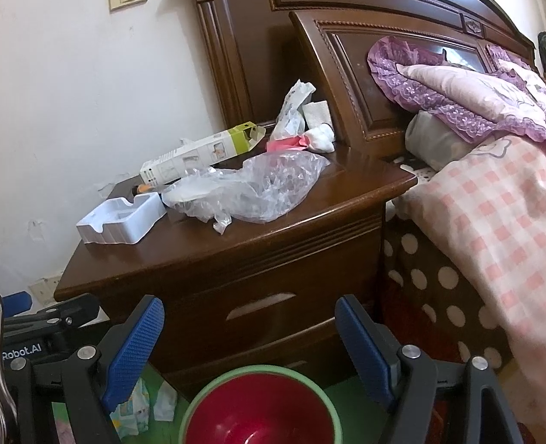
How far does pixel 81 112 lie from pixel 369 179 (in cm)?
59.6

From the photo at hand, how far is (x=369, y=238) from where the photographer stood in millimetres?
351

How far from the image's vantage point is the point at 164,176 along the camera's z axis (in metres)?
0.419

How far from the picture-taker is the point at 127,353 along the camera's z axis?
69 millimetres

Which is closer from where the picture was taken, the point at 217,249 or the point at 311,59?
the point at 217,249

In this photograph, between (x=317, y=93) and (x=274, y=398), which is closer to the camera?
(x=274, y=398)

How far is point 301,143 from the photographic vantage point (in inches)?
14.54

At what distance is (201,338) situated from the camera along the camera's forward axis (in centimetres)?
33.4

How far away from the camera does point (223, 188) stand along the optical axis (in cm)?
25.9

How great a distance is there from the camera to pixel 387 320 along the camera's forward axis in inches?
15.97

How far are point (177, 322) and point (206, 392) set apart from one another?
15.5 cm

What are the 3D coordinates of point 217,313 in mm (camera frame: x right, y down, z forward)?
(-70, 117, 321)

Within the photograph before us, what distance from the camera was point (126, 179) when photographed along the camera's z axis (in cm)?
54.3

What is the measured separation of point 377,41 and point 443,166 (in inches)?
12.29

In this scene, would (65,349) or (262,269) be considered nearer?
(65,349)

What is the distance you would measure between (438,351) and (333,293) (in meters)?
0.186

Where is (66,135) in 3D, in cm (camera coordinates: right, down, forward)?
(-47.1, -20.7, 45.3)

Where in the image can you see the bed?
(509, 214)
